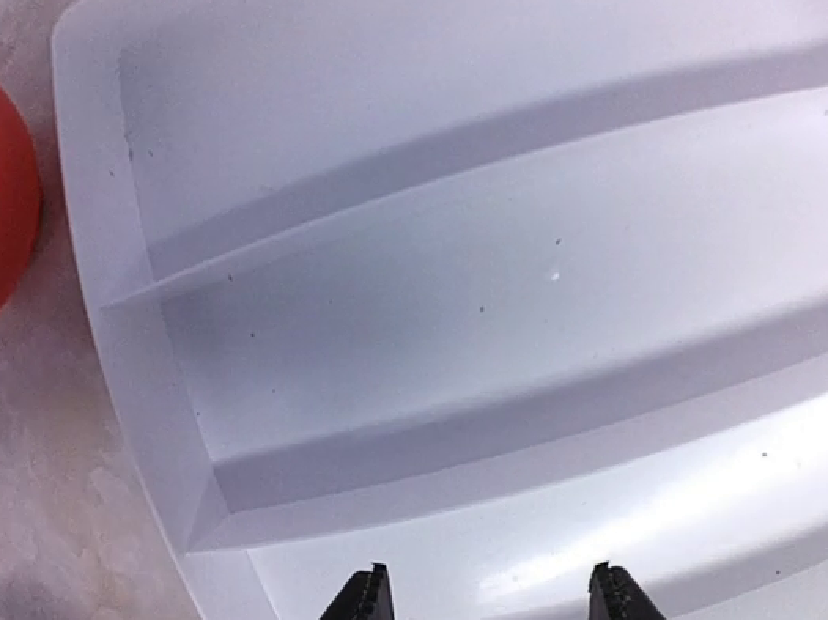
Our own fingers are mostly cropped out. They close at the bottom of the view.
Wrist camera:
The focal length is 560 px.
Q1. how far forward must the claw go to be level with the white plastic tray at pixel (509,266)
A1. 92mm more.

Q2. How far must the arm move sideways so the gripper is aligned with the white plastic tray at pixel (509,266)?
A2. It comes to 7mm right.

